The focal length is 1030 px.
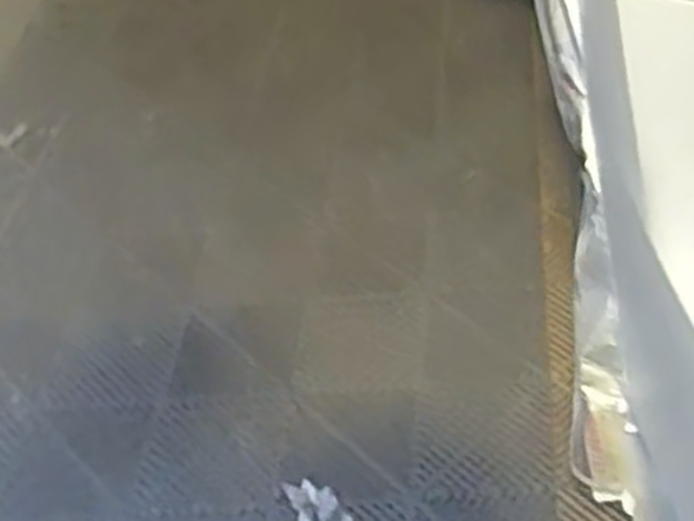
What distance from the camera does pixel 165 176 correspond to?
2219mm

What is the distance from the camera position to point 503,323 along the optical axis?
1641mm

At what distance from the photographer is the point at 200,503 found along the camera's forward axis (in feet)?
4.940

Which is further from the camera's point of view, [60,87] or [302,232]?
[60,87]

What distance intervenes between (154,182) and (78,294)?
402 mm

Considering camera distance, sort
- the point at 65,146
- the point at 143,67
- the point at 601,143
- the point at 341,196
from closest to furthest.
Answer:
1. the point at 601,143
2. the point at 341,196
3. the point at 65,146
4. the point at 143,67

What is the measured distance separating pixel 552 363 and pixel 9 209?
109.5 centimetres

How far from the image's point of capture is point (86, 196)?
2.169 metres

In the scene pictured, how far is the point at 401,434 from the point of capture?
151.7 centimetres

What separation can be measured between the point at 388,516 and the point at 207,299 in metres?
0.622

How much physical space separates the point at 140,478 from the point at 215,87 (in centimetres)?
116.9

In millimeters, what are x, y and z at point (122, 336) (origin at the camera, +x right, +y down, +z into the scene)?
(-356, 121, 1782)

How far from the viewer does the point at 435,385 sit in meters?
1.568

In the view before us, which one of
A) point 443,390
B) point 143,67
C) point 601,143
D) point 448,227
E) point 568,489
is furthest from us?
point 143,67

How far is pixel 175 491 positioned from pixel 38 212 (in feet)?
2.504

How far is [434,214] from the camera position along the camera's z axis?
6.095 feet

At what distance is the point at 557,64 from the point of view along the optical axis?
860mm

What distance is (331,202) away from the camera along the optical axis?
2.024 m

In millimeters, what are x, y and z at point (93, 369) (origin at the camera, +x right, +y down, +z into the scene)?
(-390, 170, 1738)

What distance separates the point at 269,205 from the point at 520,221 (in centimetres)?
54.5

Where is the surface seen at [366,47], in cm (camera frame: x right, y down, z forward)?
(4.8, -50.4, 245.8)

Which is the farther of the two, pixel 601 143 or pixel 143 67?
pixel 143 67

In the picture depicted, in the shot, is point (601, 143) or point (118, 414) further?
point (118, 414)
